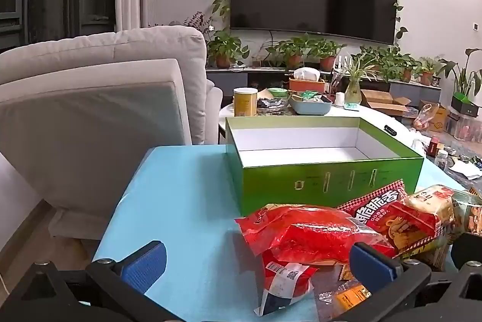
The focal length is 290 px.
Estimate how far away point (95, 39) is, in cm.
51.0
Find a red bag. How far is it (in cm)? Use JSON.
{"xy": [304, 234], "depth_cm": 23.6}
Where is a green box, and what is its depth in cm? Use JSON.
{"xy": [295, 171], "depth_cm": 35.2}
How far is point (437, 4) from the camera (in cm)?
225.9
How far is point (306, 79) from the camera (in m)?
1.320
